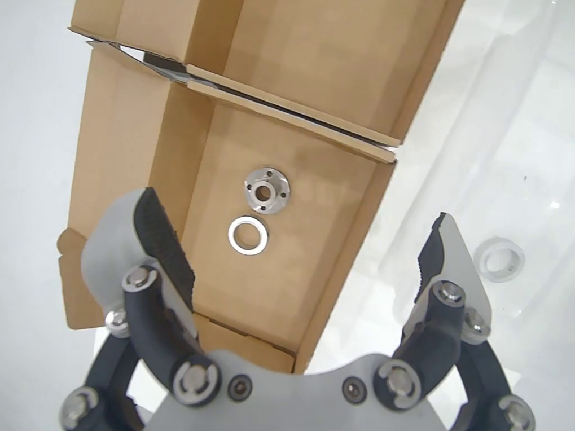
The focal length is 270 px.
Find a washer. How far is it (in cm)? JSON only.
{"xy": [241, 220], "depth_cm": 32.9}
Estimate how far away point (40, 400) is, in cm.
153.0
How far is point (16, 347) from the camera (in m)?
1.44
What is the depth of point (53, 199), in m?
1.22
